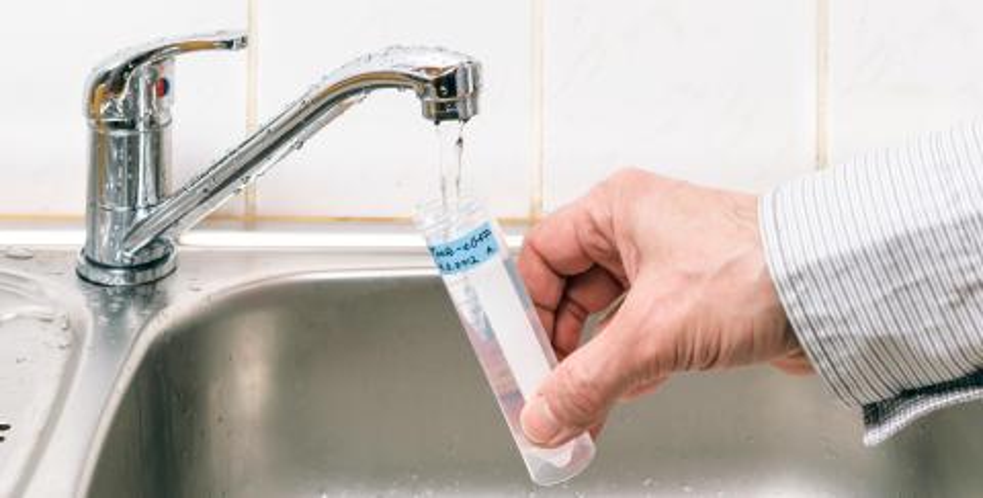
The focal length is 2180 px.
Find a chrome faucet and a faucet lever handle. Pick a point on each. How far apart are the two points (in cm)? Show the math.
Chrome faucet: pixel (144, 144), depth ~ 98.3 cm
Faucet lever handle: pixel (146, 80), depth ~ 96.6 cm
Offset across the image ~ 2.8 cm
Depth offset = 98.3 - 96.6 = 1.7 cm
Total distance = sqrt(offset across the image**2 + depth offset**2) = sqrt(2.8**2 + 1.7**2) = 3.3 cm
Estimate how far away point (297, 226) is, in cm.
109.1
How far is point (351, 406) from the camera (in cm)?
104.5
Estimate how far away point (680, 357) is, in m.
0.79
